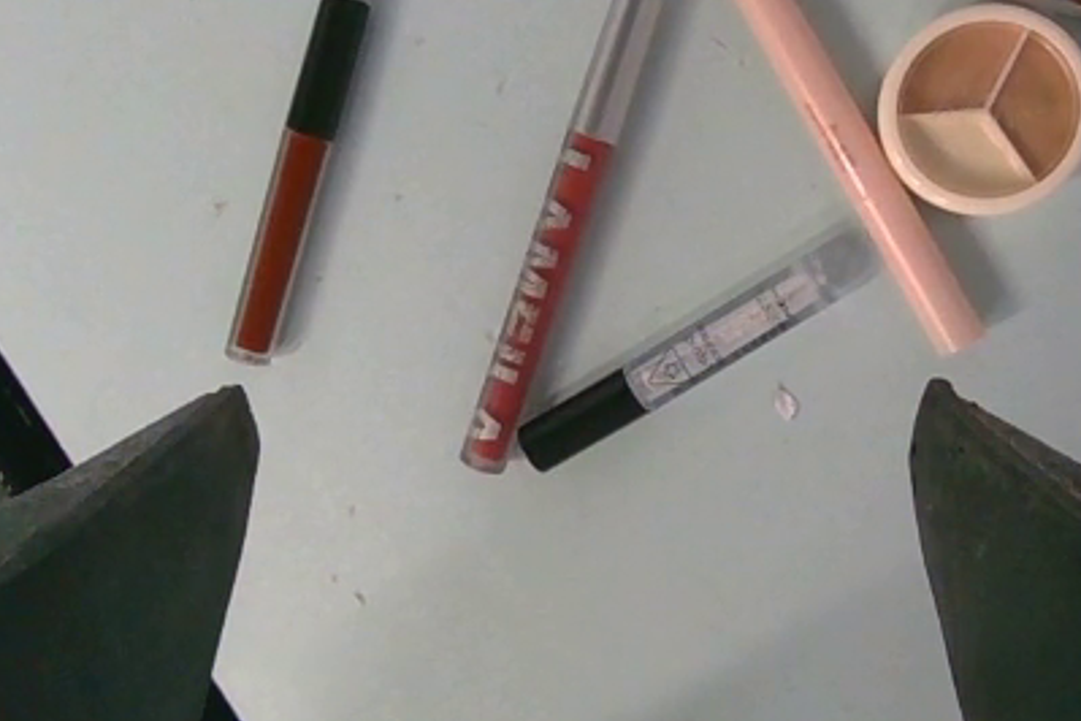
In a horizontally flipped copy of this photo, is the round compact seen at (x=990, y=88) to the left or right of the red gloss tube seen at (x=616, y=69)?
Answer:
left
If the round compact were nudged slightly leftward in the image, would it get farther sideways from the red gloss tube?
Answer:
no
